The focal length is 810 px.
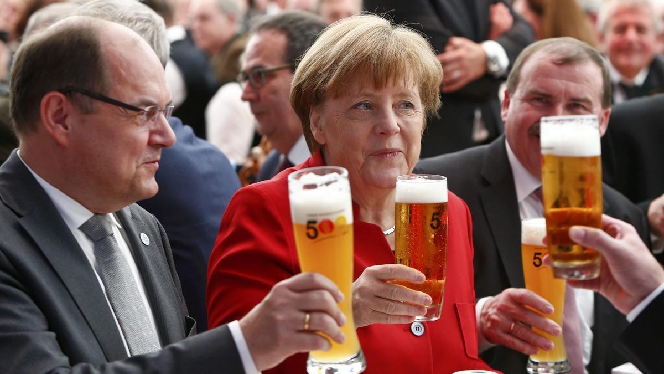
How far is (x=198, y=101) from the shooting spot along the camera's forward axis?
6.49 m

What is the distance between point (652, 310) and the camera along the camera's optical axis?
197 cm

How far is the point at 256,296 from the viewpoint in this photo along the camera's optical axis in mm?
2119

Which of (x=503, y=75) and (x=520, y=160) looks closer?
(x=520, y=160)

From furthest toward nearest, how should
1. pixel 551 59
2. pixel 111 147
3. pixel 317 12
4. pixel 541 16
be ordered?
pixel 317 12
pixel 541 16
pixel 551 59
pixel 111 147

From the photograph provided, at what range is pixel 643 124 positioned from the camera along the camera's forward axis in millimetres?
4020

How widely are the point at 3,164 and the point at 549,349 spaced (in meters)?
1.57

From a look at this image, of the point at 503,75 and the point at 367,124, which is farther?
the point at 503,75

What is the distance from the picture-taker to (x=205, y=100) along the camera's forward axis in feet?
21.5

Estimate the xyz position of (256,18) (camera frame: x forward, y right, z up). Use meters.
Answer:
(5.56, -0.52, 1.15)

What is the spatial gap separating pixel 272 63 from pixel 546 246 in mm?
2226

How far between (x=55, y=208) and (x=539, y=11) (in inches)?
172

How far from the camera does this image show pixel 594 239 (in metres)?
1.69

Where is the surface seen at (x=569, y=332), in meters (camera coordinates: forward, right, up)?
(2.85, 0.83, -0.51)

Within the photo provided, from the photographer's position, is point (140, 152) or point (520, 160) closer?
point (140, 152)

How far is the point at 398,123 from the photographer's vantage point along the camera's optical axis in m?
2.32

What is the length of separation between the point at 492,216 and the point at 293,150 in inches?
50.6

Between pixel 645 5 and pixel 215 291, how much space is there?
5.31 m

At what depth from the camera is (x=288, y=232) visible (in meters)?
2.20

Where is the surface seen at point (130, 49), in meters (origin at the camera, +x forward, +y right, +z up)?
(2.10, -0.52, 0.35)

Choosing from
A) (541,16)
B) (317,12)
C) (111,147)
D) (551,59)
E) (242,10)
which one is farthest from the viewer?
(242,10)

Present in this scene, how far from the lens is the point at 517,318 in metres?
2.33

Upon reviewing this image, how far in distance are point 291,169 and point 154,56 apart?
52cm
